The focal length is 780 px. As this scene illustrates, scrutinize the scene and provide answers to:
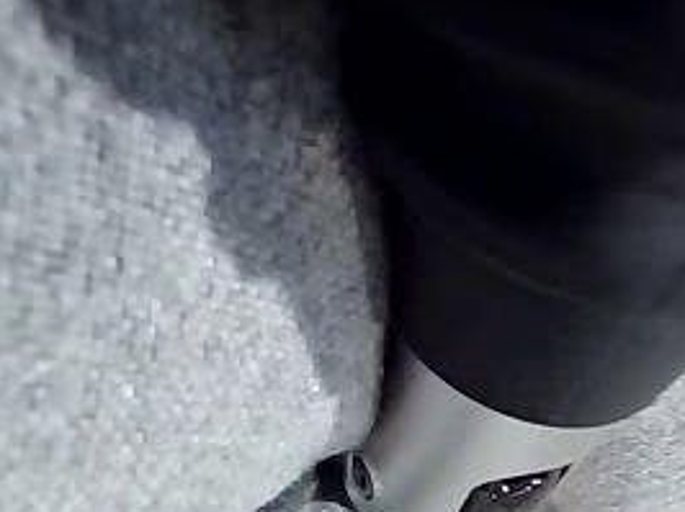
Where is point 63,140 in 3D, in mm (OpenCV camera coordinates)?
(-22, -9, 61)

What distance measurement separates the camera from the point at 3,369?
0.199 feet

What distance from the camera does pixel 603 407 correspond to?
0.075 meters

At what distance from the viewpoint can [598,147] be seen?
2.64 inches

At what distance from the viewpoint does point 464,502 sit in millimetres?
95

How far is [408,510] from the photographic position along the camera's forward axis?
0.099 m

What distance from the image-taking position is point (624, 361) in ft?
0.238

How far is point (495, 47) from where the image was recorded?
0.065 m

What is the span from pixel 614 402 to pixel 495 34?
36 mm

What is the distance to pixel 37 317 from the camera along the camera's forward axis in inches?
2.42

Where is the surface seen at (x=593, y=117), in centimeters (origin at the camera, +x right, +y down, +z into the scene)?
(2.1, -1.2, 6.5)

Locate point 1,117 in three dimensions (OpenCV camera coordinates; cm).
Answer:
(-2.5, -1.0, 5.8)

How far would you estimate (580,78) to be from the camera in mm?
63
